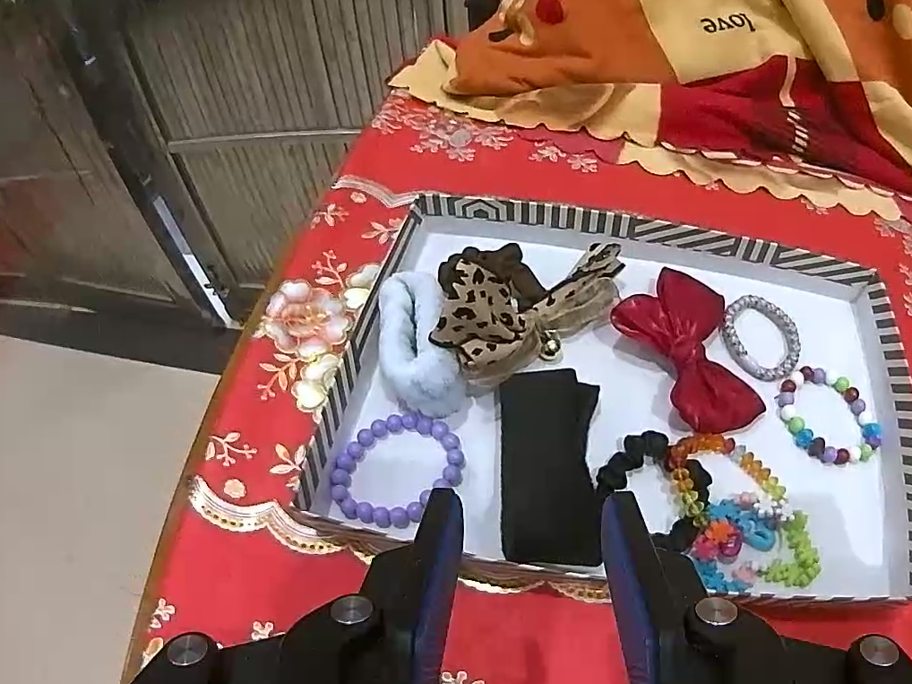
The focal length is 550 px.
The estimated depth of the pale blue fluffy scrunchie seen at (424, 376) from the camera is 10.6 in.
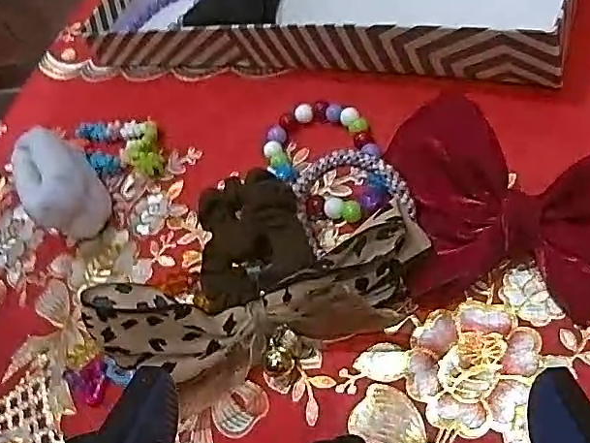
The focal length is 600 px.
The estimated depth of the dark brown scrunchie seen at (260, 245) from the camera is 10.1 in.
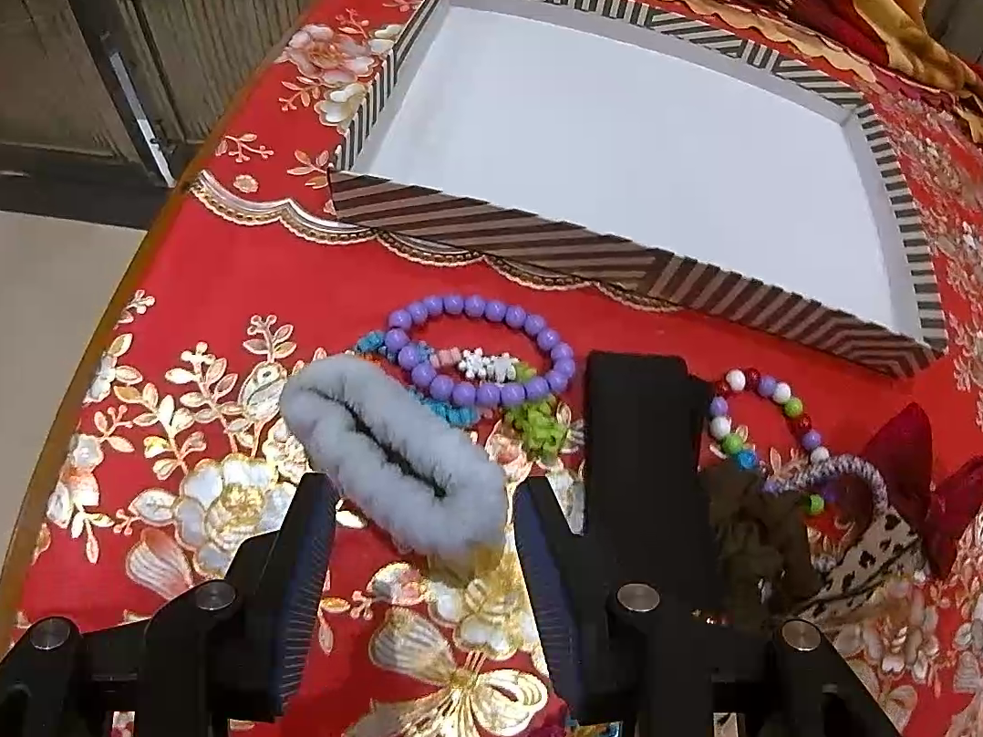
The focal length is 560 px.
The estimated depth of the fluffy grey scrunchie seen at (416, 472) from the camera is 6.8 in.
